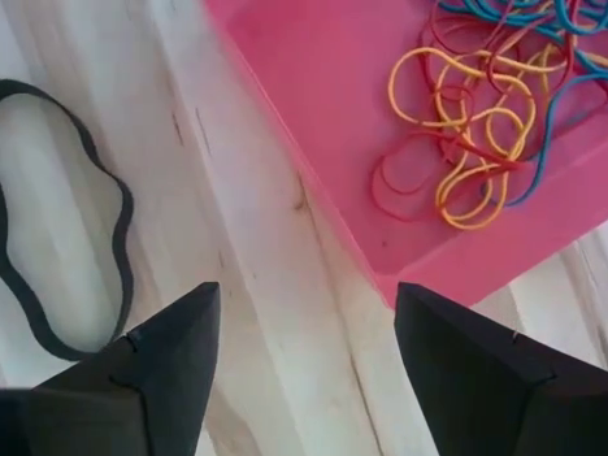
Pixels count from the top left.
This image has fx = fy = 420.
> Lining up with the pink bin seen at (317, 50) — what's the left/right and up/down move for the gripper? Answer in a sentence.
Adjust 1.1 centimetres right and 6.8 centimetres up.
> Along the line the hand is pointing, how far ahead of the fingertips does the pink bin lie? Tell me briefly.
14.9 centimetres in the pointing direction.
